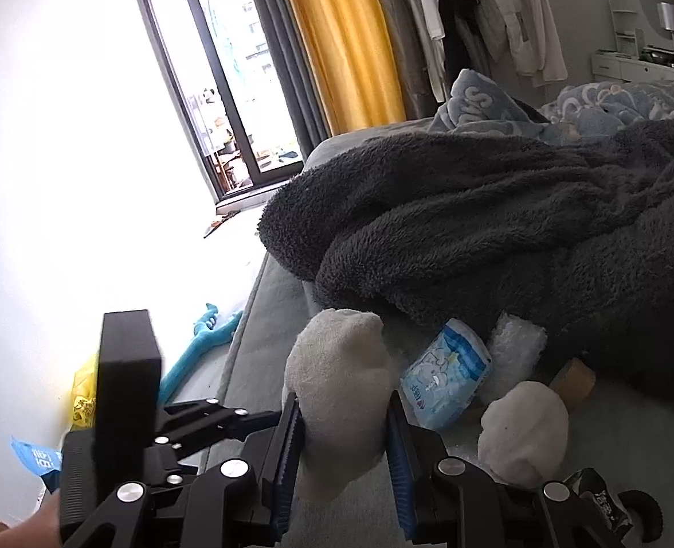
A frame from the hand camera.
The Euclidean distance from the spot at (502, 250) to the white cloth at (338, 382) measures 7.3 inches.
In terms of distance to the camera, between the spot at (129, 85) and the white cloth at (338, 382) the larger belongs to the spot at (129, 85).
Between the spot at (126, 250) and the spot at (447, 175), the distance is 58.0 inches.
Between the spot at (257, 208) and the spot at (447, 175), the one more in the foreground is the spot at (447, 175).
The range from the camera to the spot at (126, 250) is 53.6 inches.
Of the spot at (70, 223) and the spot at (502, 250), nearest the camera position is the spot at (502, 250).
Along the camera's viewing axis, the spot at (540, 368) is 8.9 inches out.
